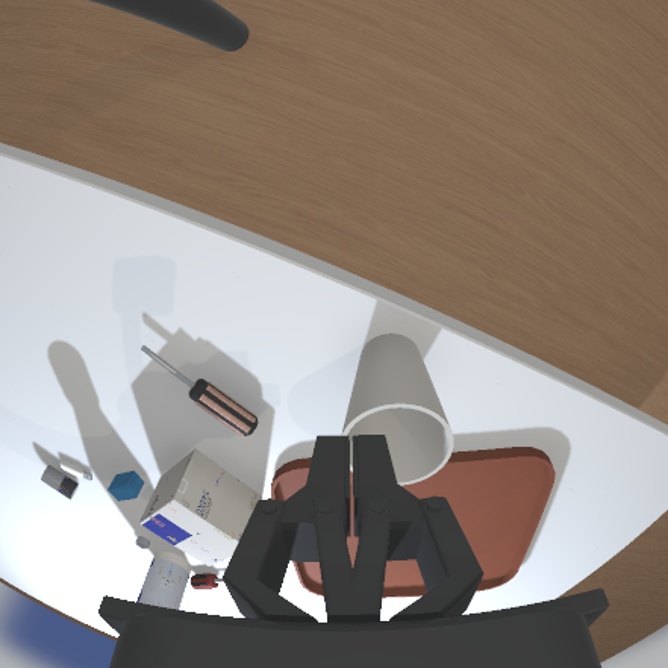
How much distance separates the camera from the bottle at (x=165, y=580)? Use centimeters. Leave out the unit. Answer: 49.5
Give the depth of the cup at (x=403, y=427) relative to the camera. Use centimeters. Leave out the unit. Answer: 31.1
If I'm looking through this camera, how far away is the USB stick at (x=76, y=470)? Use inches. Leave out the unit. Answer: 17.8
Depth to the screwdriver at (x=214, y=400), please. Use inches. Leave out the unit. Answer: 14.1
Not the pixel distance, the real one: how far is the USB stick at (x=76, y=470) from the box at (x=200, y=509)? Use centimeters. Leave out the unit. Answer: 21.9
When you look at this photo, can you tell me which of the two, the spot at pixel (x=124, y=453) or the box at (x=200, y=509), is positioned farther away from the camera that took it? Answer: spot at pixel (x=124, y=453)
